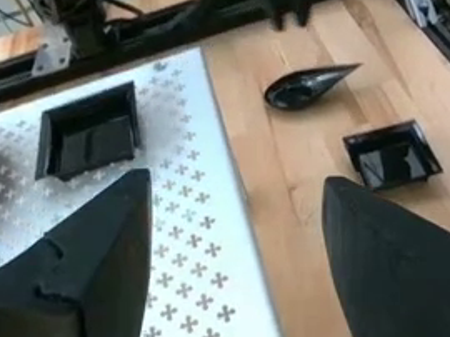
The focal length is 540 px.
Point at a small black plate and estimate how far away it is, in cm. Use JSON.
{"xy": [89, 137], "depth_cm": 32.1}
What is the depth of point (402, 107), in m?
0.485
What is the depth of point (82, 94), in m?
0.370
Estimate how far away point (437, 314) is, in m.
0.066
